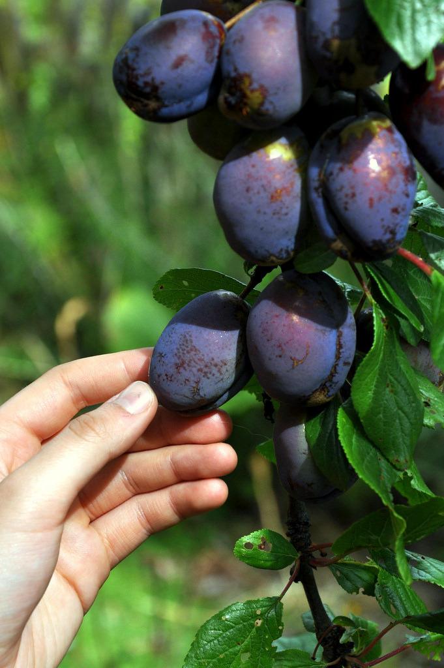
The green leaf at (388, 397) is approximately 1 in in width.
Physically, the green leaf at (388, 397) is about 2 in in length.
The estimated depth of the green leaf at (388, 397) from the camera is 14 in.
